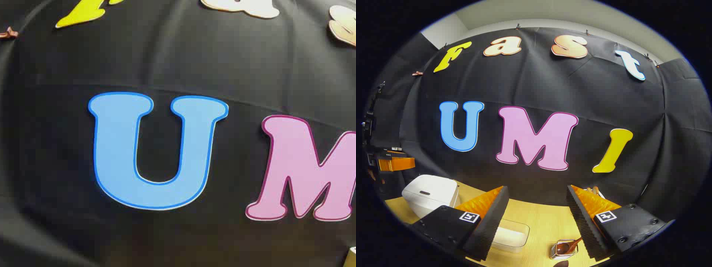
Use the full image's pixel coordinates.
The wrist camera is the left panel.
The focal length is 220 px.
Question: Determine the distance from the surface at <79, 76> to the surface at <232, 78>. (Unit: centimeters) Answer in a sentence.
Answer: The distance from the surface at <79, 76> to the surface at <232, 78> is 40.5 centimeters.

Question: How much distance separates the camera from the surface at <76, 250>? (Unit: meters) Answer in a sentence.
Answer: The estimated depth of the surface at <76, 250> from the camera is 0.552 meters.

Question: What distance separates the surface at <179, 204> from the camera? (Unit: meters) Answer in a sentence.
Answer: From where the picture was taken, the surface at <179, 204> is about 0.499 meters away.

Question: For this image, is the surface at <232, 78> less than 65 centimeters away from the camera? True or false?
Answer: true

